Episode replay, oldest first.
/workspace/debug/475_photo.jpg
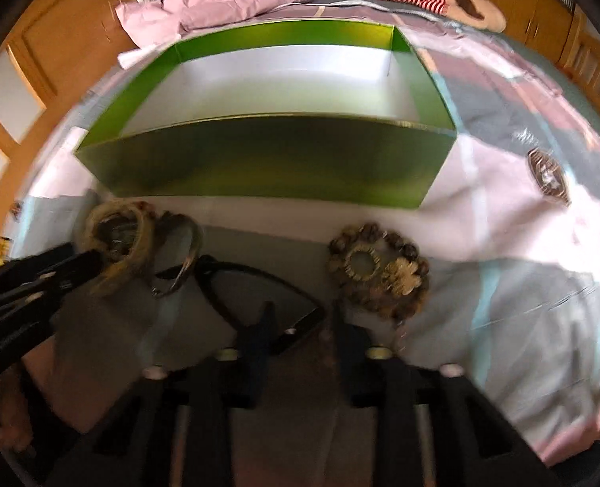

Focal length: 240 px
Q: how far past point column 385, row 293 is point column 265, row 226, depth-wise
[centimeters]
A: 2.5
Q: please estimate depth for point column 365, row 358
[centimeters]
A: 7.3
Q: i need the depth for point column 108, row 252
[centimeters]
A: 14.8
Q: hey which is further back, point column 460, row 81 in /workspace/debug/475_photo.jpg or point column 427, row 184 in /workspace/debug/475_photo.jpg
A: point column 460, row 81 in /workspace/debug/475_photo.jpg
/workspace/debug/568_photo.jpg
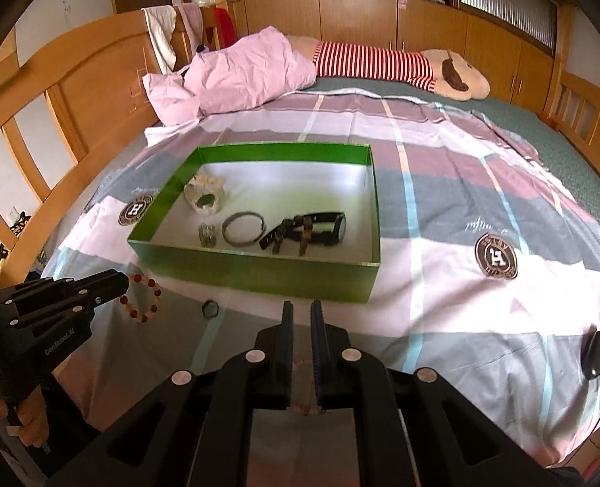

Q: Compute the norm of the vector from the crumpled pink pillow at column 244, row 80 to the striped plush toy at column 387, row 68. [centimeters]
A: 61.3
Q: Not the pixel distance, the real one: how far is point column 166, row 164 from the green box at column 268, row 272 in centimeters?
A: 41.2
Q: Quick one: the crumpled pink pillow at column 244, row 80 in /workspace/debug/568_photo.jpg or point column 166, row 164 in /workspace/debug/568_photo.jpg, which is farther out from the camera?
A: crumpled pink pillow at column 244, row 80 in /workspace/debug/568_photo.jpg
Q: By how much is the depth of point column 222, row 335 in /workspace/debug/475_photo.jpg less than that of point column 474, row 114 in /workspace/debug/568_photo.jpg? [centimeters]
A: 41.2
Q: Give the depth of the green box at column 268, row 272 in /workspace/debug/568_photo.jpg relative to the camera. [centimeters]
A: 21.9
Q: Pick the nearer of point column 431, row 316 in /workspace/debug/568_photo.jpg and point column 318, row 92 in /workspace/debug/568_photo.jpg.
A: point column 431, row 316 in /workspace/debug/568_photo.jpg
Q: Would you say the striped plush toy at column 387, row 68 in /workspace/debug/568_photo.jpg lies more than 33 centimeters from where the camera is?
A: yes
